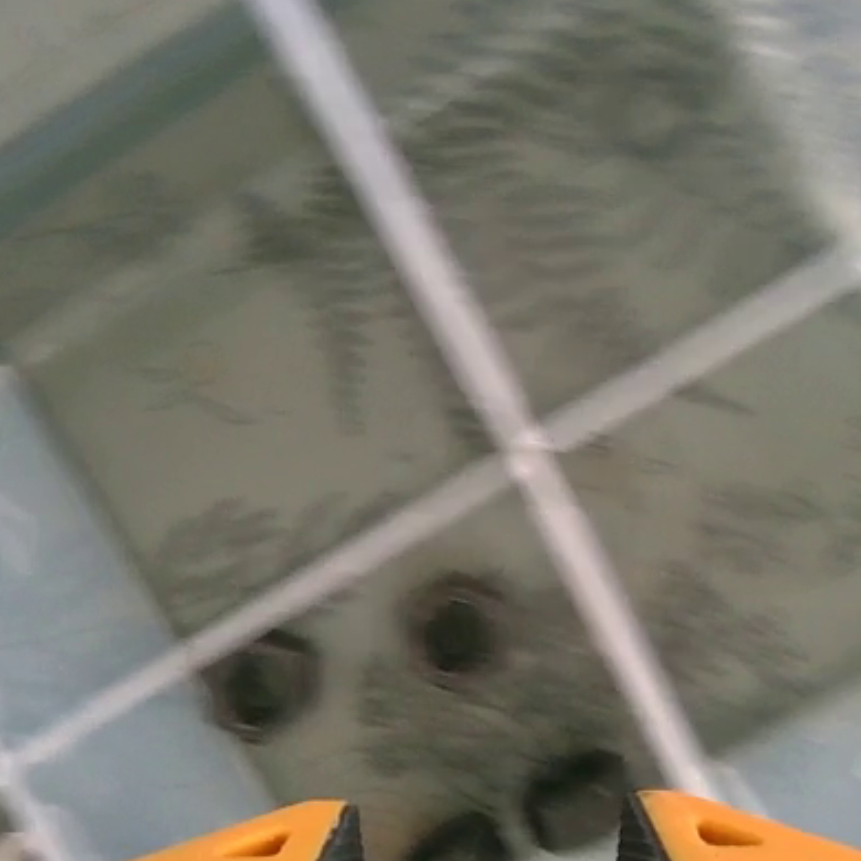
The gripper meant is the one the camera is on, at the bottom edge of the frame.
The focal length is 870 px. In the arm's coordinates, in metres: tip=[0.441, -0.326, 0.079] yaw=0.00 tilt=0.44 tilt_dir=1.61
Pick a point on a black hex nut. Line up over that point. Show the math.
Black hex nut: pixel (259, 685)
Where the gripper would land: (498, 704)
Error right in the picture ≈ -0.041 m
Error up in the picture ≈ 0.006 m
Picture right, in the arm's axes = (cos(yaw), sin(yaw)) = (cos(0.00), sin(0.00)) = (1.000, 0.000)
Picture up, in the arm's axes = (-sin(yaw), cos(yaw)) = (0.000, 1.000)
Move = error right · picture right + error up · picture up = -0.041 · (1.000, 0.000) + 0.006 · (0.000, 1.000) = (-0.041, 0.006) m
Goal = tip + move = (0.441, -0.326) + (-0.041, 0.006) = (0.400, -0.320) m
Distance to move = √((-0.041)² + 0.006²) = 0.041 m
Lined up before the move (within 0.02 m)? 0.041 ≥ 0.02, so no
